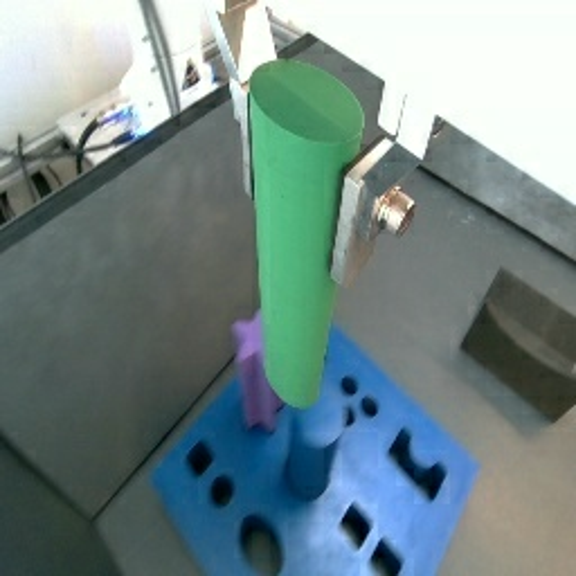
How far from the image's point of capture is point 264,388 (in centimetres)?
31.6

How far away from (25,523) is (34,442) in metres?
0.066

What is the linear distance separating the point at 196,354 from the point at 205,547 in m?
0.164

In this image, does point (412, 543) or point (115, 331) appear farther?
point (115, 331)

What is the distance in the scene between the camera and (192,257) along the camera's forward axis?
1.371 ft

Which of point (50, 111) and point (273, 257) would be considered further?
point (50, 111)

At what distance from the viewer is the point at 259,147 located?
12.9 cm

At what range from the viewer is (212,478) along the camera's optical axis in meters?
0.334

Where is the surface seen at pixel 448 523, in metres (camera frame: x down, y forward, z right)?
(0.159, 0.317, 0.152)

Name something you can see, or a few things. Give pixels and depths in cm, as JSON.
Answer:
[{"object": "board", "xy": [428, 484], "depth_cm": 36.7}, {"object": "blue cylinder", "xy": [309, 451], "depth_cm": 25.6}]

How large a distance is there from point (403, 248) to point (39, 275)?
47.7cm

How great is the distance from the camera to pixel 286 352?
0.610ft

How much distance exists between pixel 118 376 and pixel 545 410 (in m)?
0.491

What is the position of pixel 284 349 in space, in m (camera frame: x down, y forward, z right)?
(0.023, 0.185, 0.002)

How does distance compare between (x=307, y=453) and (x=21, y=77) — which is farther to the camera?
(x=21, y=77)

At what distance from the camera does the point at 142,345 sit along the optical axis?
385mm

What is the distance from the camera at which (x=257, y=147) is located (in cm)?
13.1

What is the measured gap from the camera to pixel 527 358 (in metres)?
0.400
